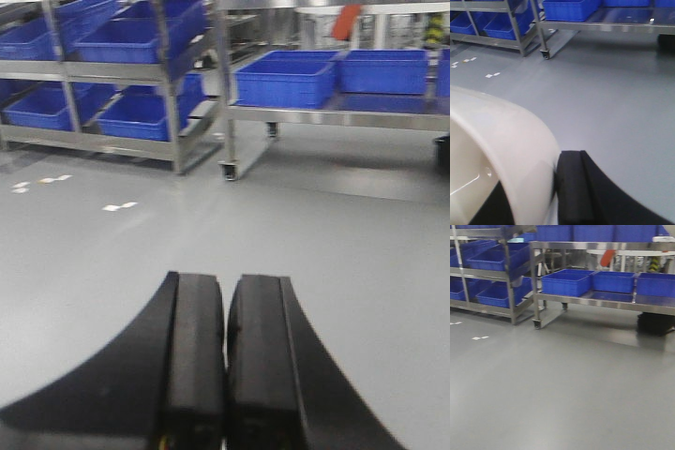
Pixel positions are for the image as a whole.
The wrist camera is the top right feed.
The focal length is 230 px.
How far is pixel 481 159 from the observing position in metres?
0.177

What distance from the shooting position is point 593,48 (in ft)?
7.187

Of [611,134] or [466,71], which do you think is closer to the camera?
[611,134]

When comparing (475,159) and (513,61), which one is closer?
(475,159)

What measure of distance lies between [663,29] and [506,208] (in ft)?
5.619

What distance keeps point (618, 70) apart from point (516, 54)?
1105 mm

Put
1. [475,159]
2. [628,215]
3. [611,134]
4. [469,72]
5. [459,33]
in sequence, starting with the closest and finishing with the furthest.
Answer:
1. [628,215]
2. [475,159]
3. [611,134]
4. [469,72]
5. [459,33]

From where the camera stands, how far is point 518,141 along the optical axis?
0.111m

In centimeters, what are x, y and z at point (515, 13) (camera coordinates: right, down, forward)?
(-46.3, -98.2, 225.8)

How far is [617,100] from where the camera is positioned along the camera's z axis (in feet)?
5.297

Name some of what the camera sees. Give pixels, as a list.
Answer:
- white bin (469, 140)

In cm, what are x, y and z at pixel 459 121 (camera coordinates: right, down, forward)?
(-4.3, 0.4, 9.4)

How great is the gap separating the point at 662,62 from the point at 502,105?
1929 mm

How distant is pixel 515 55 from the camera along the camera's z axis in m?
2.373

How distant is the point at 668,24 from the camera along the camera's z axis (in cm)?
154.8

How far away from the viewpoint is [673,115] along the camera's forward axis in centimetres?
144.3

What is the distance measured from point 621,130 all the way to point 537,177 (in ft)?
4.458

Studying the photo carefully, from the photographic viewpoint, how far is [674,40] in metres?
1.861
